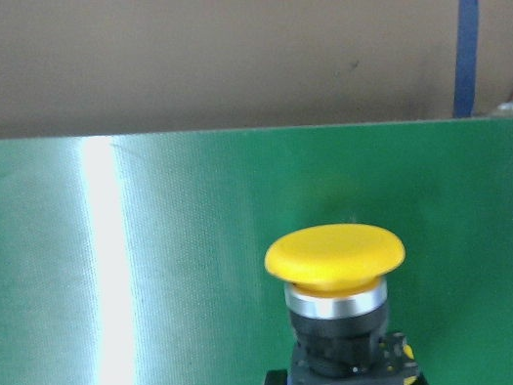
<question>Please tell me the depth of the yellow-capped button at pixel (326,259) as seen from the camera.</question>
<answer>Approximately 13.2 centimeters.</answer>
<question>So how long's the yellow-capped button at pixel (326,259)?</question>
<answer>Approximately 4.2 centimeters.</answer>
